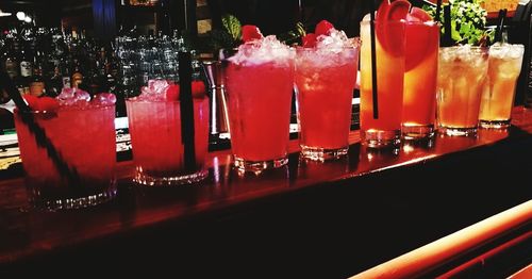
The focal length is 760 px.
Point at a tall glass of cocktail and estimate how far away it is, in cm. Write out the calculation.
Location: (326, 94)
Opposite edges: (320, 160), (332, 29)
Size in the image = √((332 - 320)² + (160 - 29)²) = 132 px
Actual size ≈ 14.8 cm
Depth = focal length · actual size / size in the image = 760 · 14.8 / 132 = 85.2 cm
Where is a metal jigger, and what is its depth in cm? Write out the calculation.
Location: (216, 100)
Opposite edges: (213, 61), (219, 141)
Size in the image = √((219 - 213)² + (141 - 61)²) = 80 px
Actual size ≈ 11.3 cm
Depth = focal length · actual size / size in the image = 760 · 11.3 / 80 = 107.3 cm
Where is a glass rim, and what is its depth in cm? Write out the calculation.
Location: (161, 100)
Opposite edges: (125, 100), (208, 98)
Size in the image = √((208 - 125)² + (100 - 98)²) = 83 px
Actual size ≈ 8.5 cm
Depth = focal length · actual size / size in the image = 760 · 8.5 / 83 = 77.8 cm
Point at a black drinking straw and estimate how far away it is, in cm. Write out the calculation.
Location: (186, 110)
Opposite edges: (184, 51), (190, 171)
Size in the image = √((190 - 184)² + (171 - 51)²) = 120 px
Actual size ≈ 11.7 cm
Depth = focal length · actual size / size in the image = 760 · 11.7 / 120 = 74.1 cm
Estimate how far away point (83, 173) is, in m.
0.715
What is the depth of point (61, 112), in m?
0.699
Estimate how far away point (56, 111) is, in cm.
69.8
